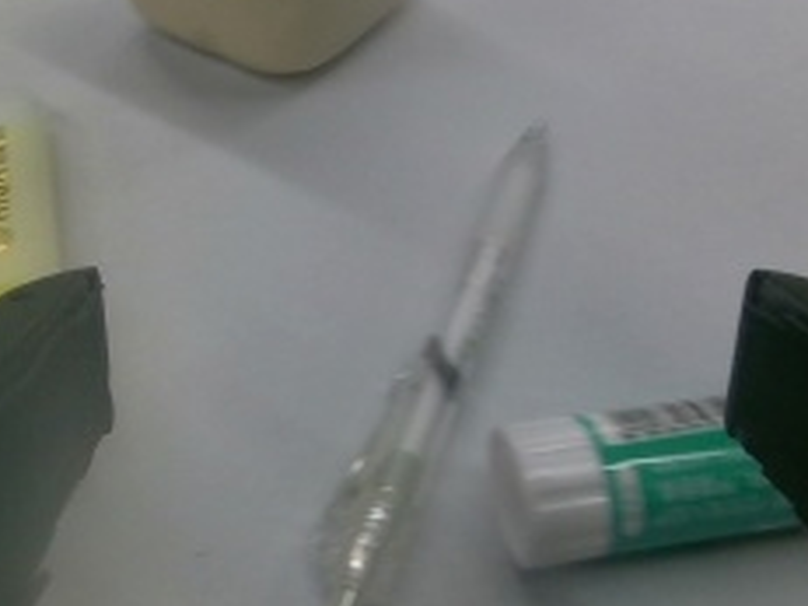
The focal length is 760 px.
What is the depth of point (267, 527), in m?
0.147
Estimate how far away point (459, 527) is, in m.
0.147
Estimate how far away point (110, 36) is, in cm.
25.7
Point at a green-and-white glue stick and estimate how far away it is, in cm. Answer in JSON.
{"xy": [641, 488], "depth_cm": 12.8}
